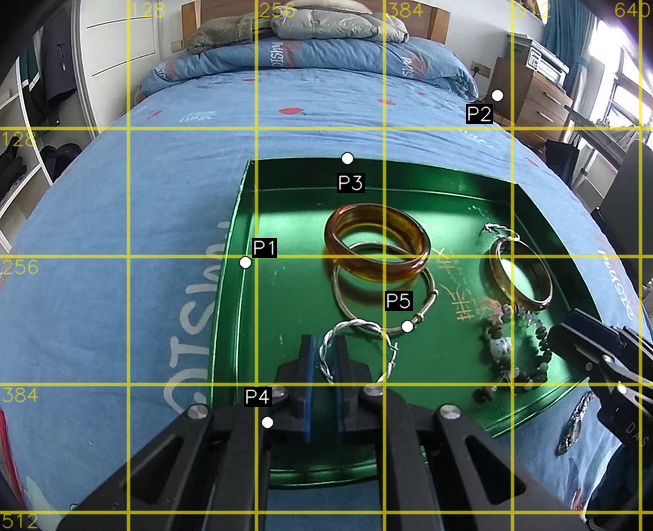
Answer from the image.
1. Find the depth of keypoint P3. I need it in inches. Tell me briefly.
Roughly 7.7 in from the viewpoint.
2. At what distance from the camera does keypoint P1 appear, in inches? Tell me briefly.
Looks like 6.4 in.
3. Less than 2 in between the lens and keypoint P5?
No.
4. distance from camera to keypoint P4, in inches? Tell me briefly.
Maybe 2.6 in.
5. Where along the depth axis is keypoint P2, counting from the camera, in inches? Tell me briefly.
Around 41.3 in.
